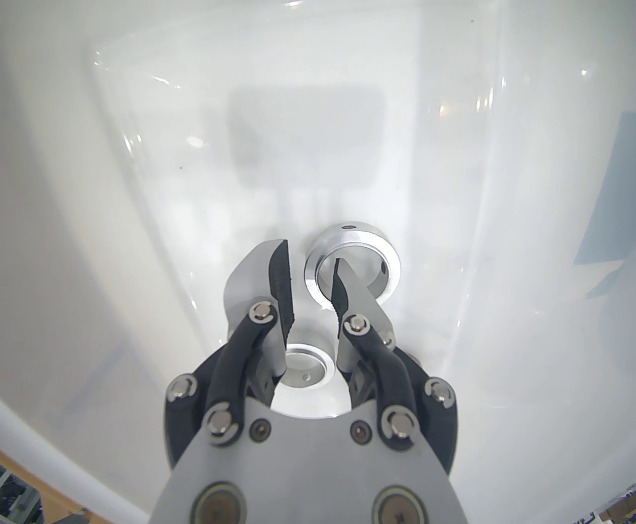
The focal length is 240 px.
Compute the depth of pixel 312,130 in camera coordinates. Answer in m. 0.105
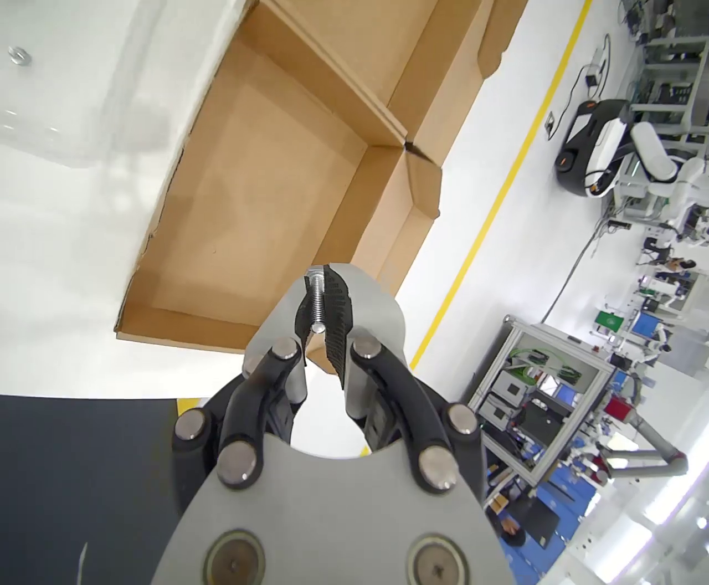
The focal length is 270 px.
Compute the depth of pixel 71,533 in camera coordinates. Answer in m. 0.351
